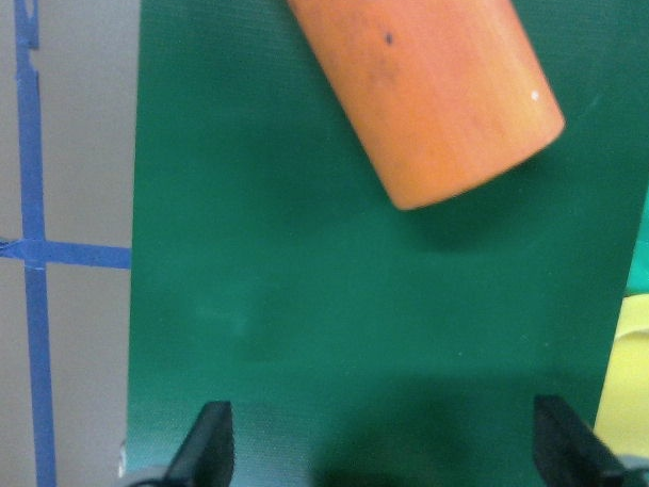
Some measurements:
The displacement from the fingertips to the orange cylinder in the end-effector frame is 0.9 cm to the right, 10.0 cm up and 3.3 cm back.
